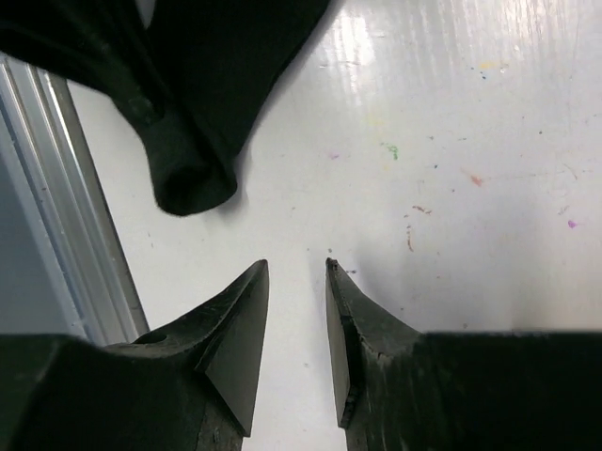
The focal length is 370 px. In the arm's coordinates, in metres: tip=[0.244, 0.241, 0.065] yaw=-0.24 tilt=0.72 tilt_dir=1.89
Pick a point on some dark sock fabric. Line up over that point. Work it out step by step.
Dark sock fabric: pixel (191, 80)
Where the gripper would land: (343, 231)
Gap right in the image ≈ -0.087 m
Gap up in the image ≈ 0.079 m
Image right, in the arm's axes = (cos(yaw), sin(yaw)) = (cos(-0.24), sin(-0.24)) = (0.971, -0.238)
Image up, in the arm's axes = (-sin(yaw), cos(yaw)) = (0.238, 0.971)
Move = gap right * image right + gap up * image up = -0.087 * (0.971, -0.238) + 0.079 * (0.238, 0.971) = (-0.066, 0.097) m
New position = tip + move = (0.244, 0.241) + (-0.066, 0.097) = (0.178, 0.338) m
Length of the move = sqrt((-0.066)^2 + 0.097^2) = 0.117 m
Lined up already (within 0.02 m)? 0.117 >= 0.02, so no
